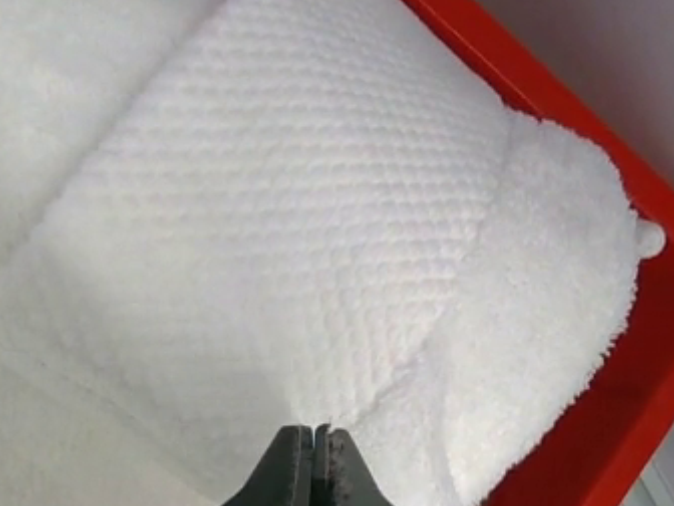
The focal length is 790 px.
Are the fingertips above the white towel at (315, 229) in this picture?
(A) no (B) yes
A
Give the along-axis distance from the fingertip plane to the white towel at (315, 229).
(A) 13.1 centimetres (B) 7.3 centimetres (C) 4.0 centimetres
C
